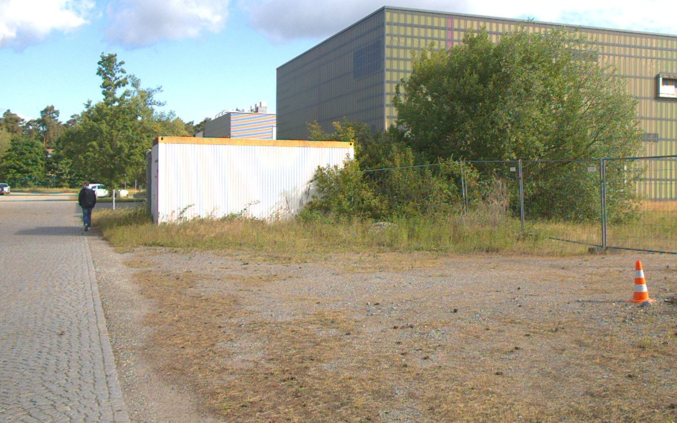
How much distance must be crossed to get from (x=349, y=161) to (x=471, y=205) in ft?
13.9

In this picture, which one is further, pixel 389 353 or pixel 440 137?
pixel 440 137

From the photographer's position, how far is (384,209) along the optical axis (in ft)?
74.9

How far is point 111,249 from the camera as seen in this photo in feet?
60.2

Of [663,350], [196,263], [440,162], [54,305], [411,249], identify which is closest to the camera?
[663,350]

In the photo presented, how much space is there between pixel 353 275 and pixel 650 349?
6.50 m

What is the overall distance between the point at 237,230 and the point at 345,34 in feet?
91.8

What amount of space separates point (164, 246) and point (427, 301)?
10552mm

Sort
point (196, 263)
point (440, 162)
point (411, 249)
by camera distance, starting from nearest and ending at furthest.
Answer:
1. point (196, 263)
2. point (411, 249)
3. point (440, 162)

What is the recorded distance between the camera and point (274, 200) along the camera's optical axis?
76.9 ft

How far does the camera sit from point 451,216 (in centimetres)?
2130

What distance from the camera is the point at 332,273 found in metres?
13.1

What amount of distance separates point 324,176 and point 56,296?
1373 centimetres

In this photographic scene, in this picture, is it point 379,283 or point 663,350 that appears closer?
point 663,350

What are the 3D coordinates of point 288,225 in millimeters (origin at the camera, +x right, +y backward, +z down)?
(-1387, -21313, 385)

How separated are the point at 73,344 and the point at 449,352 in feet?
11.6

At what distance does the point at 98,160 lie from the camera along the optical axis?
7248cm

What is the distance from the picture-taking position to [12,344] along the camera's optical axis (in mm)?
7387

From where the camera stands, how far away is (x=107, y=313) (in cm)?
908

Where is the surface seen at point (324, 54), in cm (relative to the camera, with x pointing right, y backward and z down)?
(-91, -4925, -979)

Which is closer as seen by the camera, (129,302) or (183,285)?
(129,302)

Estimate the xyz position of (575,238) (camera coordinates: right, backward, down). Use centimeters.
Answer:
(593, -1876, 66)

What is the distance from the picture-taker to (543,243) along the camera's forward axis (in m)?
17.3
